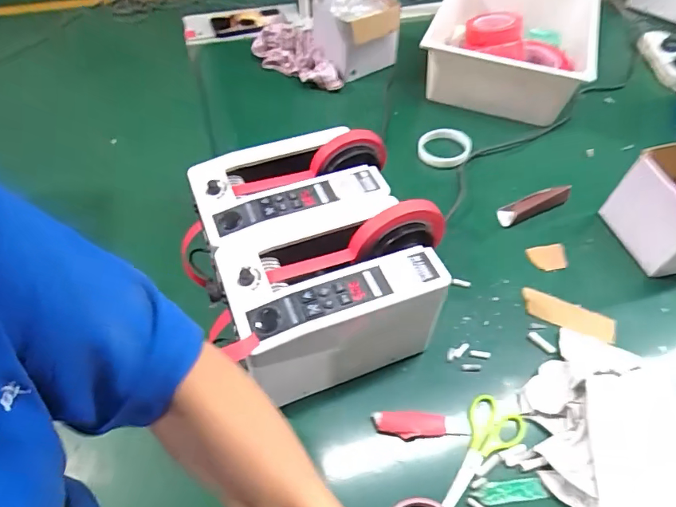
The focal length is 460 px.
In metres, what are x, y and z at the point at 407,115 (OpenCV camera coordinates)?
(0.136, -0.267, 0.886)

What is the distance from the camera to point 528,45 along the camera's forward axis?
0.854 metres

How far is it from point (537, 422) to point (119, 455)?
1152 mm

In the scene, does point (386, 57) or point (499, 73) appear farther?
point (386, 57)

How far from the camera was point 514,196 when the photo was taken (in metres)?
0.714

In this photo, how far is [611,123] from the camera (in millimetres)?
845

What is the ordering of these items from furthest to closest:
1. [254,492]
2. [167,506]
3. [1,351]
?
[167,506] > [254,492] > [1,351]

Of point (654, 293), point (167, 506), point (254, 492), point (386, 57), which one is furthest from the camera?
point (167, 506)

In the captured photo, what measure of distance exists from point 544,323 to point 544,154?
1.115 ft

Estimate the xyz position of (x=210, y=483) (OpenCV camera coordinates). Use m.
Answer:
(-0.079, 0.142, 0.281)

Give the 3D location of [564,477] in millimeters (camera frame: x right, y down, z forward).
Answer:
(227, 225, 457)

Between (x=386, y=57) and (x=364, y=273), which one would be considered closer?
(x=364, y=273)

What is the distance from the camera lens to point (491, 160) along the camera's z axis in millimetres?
764

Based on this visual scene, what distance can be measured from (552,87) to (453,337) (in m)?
0.492

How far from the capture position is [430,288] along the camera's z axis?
444 millimetres

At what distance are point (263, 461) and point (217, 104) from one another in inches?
38.34

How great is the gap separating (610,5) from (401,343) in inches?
44.10

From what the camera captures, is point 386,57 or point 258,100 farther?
point 258,100

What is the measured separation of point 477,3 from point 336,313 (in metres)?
0.836

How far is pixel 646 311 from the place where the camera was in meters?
0.596

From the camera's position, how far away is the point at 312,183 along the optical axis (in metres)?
0.530

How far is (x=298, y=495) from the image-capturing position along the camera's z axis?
0.838ft

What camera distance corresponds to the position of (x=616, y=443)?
1.502 feet
